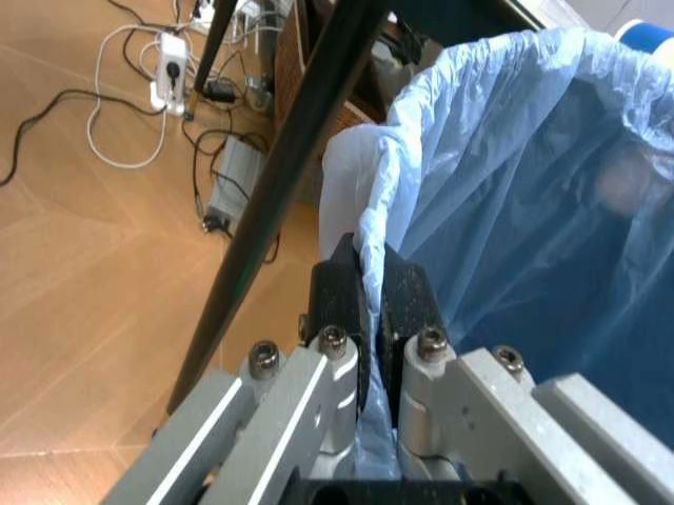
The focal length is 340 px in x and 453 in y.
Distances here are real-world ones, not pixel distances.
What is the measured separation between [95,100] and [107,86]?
2.57 inches

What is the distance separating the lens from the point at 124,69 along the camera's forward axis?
1065mm

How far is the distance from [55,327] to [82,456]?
0.668 feet

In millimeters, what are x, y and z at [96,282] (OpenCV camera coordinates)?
(-529, 48, 749)

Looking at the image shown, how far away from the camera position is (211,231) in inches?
37.82

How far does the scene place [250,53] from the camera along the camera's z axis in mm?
1419

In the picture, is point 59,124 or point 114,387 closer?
point 114,387

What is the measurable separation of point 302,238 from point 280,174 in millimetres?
754

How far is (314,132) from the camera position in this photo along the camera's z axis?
0.35 m

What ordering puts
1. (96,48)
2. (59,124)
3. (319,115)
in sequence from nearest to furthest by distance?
(319,115) < (59,124) < (96,48)

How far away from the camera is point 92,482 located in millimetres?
600

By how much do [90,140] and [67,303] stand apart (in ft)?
1.22

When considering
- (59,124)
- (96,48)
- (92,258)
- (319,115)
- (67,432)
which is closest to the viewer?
(319,115)

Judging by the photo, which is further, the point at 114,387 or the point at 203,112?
the point at 203,112

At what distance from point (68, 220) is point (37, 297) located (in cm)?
15.7

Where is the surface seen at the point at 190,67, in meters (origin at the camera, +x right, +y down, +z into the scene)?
(-0.516, -0.494, 1.206)

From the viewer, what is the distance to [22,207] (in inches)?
29.22

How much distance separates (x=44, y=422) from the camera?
605 mm

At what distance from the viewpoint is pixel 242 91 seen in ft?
4.26

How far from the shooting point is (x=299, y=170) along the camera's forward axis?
0.37m

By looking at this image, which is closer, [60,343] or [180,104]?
[60,343]

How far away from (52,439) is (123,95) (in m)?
0.75

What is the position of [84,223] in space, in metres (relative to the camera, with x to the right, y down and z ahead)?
(-0.588, -0.052, 0.793)
